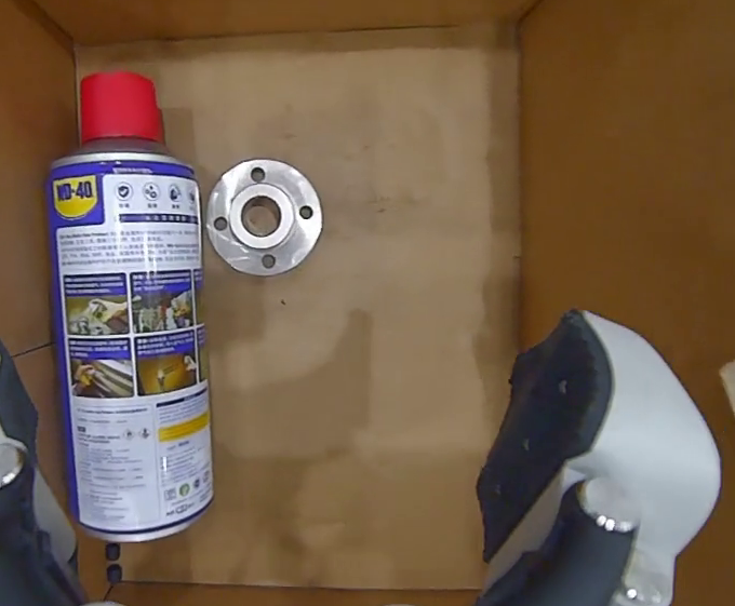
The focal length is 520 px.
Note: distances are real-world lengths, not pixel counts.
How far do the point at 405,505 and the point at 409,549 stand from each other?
0.081ft

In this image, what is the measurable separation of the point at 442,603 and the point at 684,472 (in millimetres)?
230

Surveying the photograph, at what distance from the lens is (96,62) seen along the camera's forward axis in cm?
23.5

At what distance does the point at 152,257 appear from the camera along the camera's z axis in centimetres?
19.2

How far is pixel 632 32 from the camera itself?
0.578 feet

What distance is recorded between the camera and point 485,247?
0.871ft

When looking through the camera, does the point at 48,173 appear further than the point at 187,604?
No

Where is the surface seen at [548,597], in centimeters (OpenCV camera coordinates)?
(2.2, 3.7, 6.8)

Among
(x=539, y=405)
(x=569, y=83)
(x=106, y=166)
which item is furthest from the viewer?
(x=569, y=83)

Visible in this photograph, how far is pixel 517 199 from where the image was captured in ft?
0.871

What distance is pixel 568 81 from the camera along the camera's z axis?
21.7 cm

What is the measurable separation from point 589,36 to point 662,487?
17.7cm

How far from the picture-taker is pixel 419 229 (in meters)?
0.261

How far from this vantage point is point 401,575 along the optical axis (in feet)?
0.905

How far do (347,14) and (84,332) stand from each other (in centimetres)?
18.0

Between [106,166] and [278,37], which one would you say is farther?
[278,37]

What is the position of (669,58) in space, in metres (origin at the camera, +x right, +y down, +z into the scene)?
(0.086, -0.070, 0.161)
